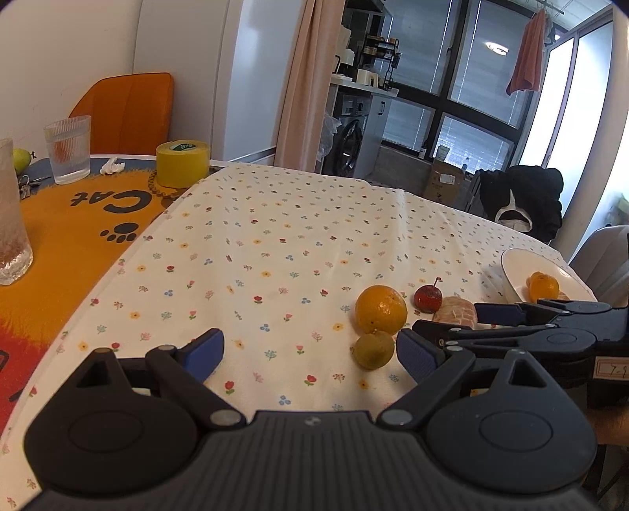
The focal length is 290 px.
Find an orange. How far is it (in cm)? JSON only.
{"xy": [381, 307], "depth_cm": 20.3}
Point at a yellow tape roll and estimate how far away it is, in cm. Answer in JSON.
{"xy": [182, 160], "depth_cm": 34.9}
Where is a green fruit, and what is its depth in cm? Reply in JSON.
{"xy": [374, 348], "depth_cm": 18.4}
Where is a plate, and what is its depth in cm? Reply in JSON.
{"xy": [521, 263], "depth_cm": 31.3}
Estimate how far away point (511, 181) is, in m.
1.014
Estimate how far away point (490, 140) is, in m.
2.192
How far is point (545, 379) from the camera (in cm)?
6.1
